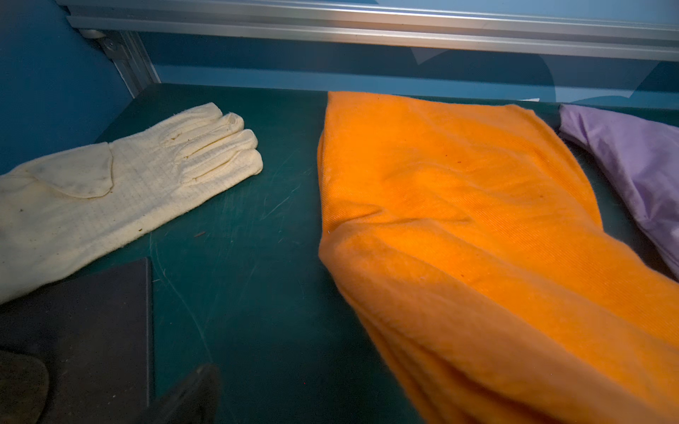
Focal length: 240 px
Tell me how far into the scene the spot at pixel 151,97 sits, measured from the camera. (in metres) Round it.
It's roughly 0.31 metres from the lens.
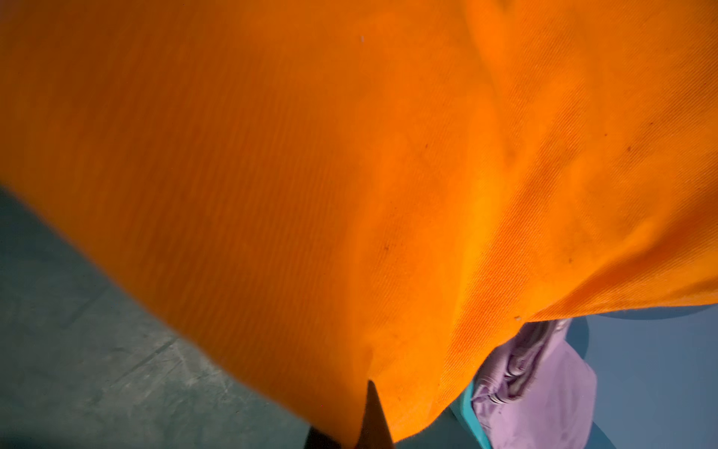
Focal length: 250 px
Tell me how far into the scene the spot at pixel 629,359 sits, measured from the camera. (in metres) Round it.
It's roughly 0.58 metres from the lens.
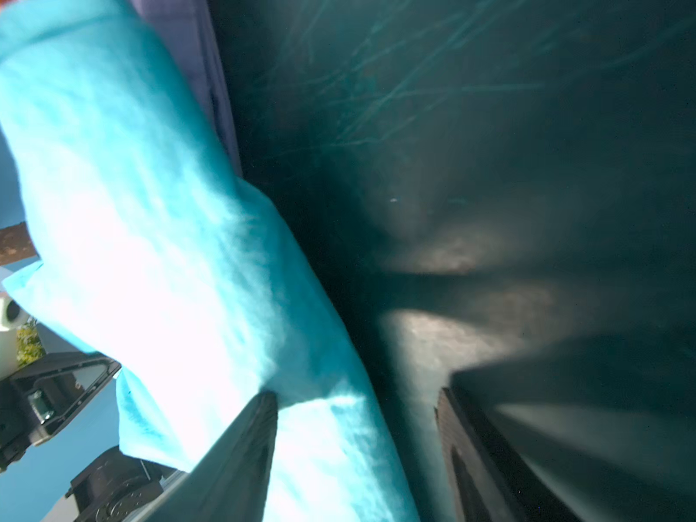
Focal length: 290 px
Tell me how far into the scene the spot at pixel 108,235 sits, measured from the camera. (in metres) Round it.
It's roughly 0.09 metres from the lens.
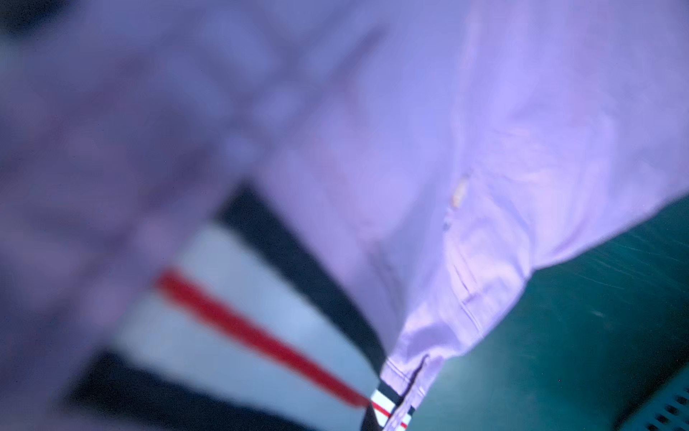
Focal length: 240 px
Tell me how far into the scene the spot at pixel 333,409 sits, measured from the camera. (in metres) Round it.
It's roughly 0.07 metres from the lens.
